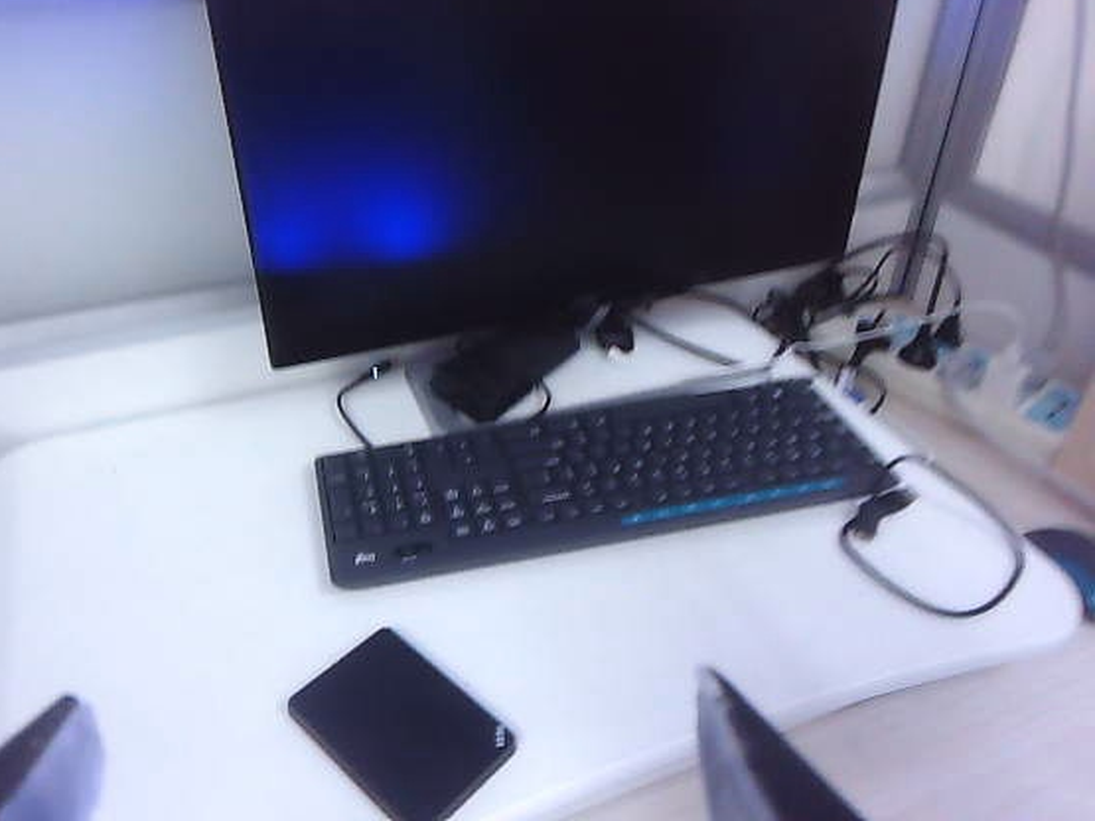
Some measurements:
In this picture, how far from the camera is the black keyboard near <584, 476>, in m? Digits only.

0.693

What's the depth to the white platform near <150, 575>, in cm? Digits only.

63.9

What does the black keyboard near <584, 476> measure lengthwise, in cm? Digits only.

43.2

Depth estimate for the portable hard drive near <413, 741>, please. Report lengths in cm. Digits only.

51.9

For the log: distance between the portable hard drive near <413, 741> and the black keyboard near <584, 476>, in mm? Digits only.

247

